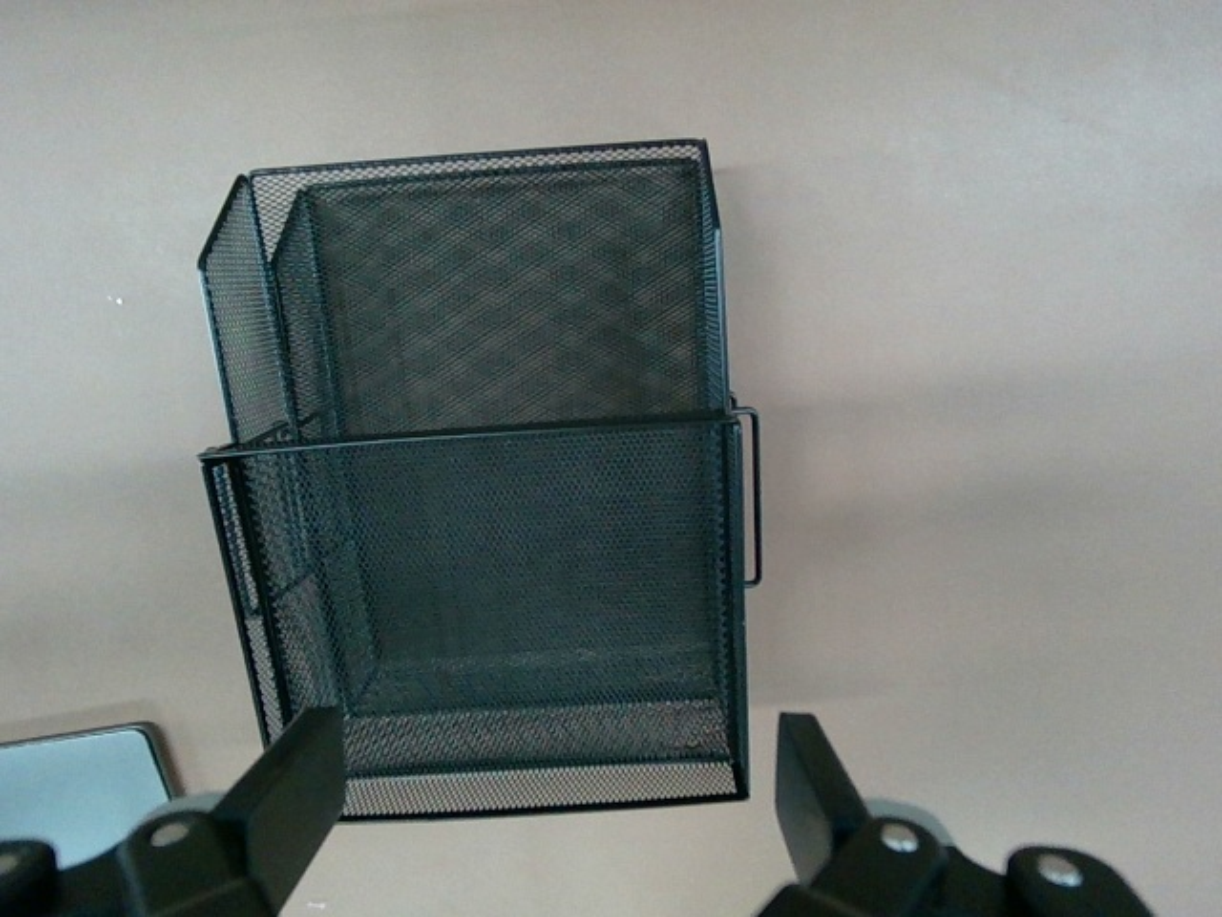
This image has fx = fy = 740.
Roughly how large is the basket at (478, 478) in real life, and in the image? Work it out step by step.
Real size: about 37.1 cm
Edge pixels: (460, 156), (500, 810)
Apparent size = sqrt((500 - 460)^2 + (810 - 156)^2) = 655 px
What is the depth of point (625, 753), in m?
0.40
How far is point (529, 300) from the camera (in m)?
0.47
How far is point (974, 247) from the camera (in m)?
0.46
